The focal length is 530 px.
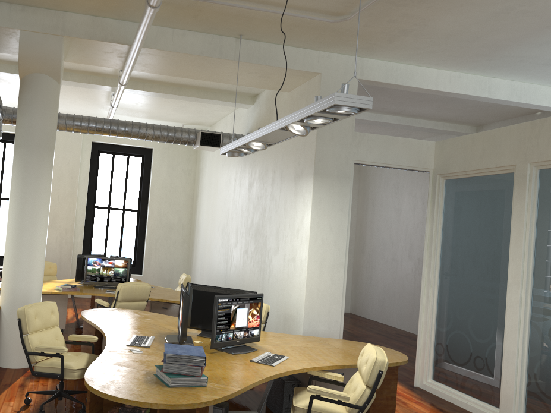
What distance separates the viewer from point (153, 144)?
13.3m

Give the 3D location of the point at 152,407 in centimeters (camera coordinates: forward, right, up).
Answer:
(335, -79, -132)

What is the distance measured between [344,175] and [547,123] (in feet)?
7.46

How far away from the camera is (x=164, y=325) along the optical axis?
6.10 meters

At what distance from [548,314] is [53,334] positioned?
518 centimetres

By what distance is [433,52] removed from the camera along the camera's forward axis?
24.2ft

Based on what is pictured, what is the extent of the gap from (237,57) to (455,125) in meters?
6.01

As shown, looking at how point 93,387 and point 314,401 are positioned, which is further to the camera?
point 314,401

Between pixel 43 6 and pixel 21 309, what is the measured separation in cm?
364

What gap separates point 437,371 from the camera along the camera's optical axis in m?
7.60

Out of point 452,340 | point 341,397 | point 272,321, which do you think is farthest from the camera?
point 272,321

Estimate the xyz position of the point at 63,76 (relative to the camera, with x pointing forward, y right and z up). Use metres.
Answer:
(8.56, -3.59, 2.23)

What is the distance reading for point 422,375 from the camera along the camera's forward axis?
774cm

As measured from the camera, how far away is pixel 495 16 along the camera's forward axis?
6.25 meters

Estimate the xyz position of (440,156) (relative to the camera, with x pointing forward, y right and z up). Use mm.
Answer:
(7847, 2209, 681)

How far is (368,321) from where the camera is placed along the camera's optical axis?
1383 cm

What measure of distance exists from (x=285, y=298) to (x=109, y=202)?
7.11m

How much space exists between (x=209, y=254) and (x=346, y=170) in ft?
16.9

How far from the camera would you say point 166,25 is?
6.53 meters

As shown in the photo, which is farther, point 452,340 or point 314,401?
point 452,340

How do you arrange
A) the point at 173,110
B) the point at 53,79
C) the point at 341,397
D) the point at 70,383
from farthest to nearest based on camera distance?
1. the point at 173,110
2. the point at 53,79
3. the point at 70,383
4. the point at 341,397

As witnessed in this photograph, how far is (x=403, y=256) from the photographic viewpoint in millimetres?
13338
